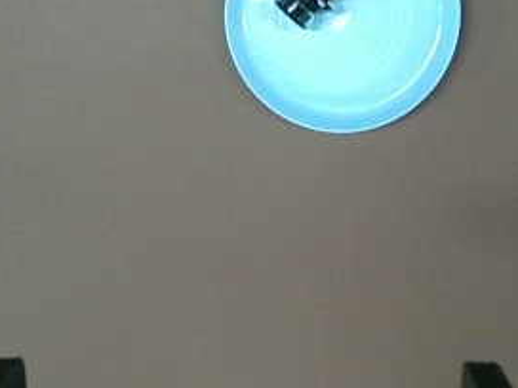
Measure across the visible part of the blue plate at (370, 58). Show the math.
Actual size ≈ 18.5 cm
Edge pixels: (225, 13), (459, 13)
Apparent size = 459 - 225 = 234 px
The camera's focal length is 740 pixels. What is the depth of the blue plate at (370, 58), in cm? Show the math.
Depth = focal length × actual size / apparent size = 740 × 18.5 / 234 = 58.5 cm
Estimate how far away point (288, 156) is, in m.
0.62
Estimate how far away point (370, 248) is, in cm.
61.8
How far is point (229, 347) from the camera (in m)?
0.65
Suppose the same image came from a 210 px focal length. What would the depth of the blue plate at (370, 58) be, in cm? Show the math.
Depth = focal length × actual size / apparent size = 210 × 18.5 / 234 = 16.6 cm
